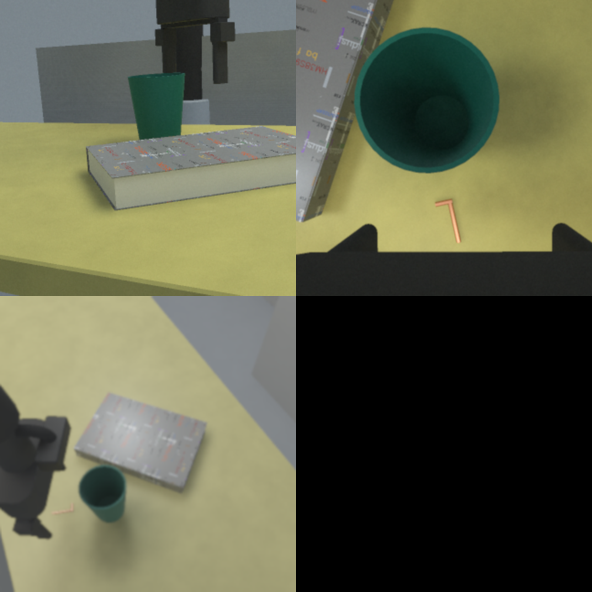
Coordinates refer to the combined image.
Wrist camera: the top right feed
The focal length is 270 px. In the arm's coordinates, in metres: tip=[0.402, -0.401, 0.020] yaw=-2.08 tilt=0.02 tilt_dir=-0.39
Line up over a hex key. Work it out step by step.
Hex key: pixel (452, 216)
Going straight down, the gripper lands at: (464, 213)
Offset right in the image ≈ -0.010 m
Offset up in the image ≈ -0.002 m
Image right, in the arm's axes = (cos(yaw), sin(yaw)) = (cos(-2.08), sin(-2.08)) = (-0.487, -0.873)
Image up, in the arm's axes = (-sin(yaw), cos(yaw)) = (0.873, -0.487)
Move = offset right * image right + offset up * image up = -0.010 * (-0.487, -0.873) + (-0.002) * (0.873, -0.487) = (0.003, 0.010) m
New position = tip + move = (0.402, -0.401) + (0.003, 0.010) = (0.405, -0.391) m
Length of the move = sqrt(0.003^2 + 0.010^2) = 0.010 m
Lined up before the move (within 0.02 m)? 0.010 < 0.02, so yes
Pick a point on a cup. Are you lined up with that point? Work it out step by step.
Cup: pixel (426, 100)
Going straight down, the gripper lands at: (464, 213)
Offset right in the image ≈ -0.032 m
Offset up in the image ≈ 0.100 m
Image right, in the arm's axes = (cos(yaw), sin(yaw)) = (cos(-2.08), sin(-2.08)) = (-0.487, -0.873)
Image up, in the arm's axes = (-sin(yaw), cos(yaw)) = (0.873, -0.487)
Move = offset right * image right + offset up * image up = -0.032 * (-0.487, -0.873) + 0.100 * (0.873, -0.487) = (0.103, -0.021) m
New position = tip + move = (0.402, -0.401) + (0.103, -0.021) = (0.505, -0.422) m
Length of the move = sqrt(0.103^2 + (-0.021)^2) = 0.105 m
Lined up (within 0.02 m)? 0.105 >= 0.02, so no
